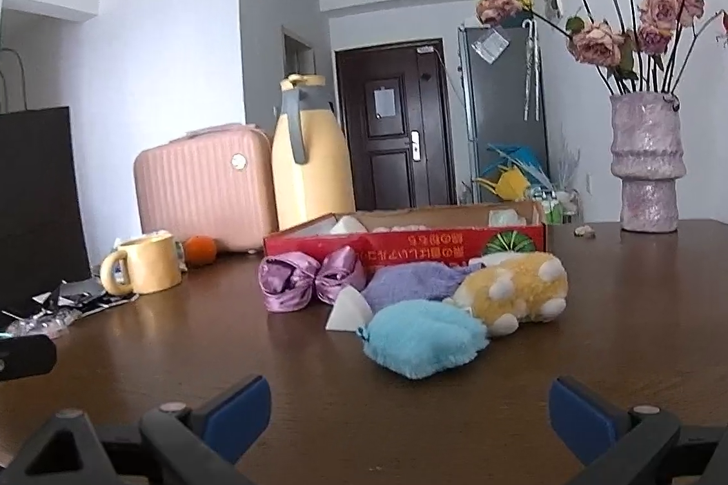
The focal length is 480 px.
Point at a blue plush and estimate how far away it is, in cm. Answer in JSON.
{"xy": [419, 339], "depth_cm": 31.3}
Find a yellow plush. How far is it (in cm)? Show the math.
Location: (527, 287)
Edge pixels: (498, 263), (518, 325)
Apparent size = sqrt((518 - 498)^2 + (325 - 263)^2) = 65 px
Actual size: about 5.2 cm
Depth = focal length * actual size / apparent size = 480 * 5.2 / 65 = 38.4 cm
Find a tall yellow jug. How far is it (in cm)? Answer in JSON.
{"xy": [308, 150], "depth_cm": 74.9}
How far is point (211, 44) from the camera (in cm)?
273.8
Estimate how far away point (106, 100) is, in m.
2.916
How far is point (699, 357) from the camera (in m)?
0.293
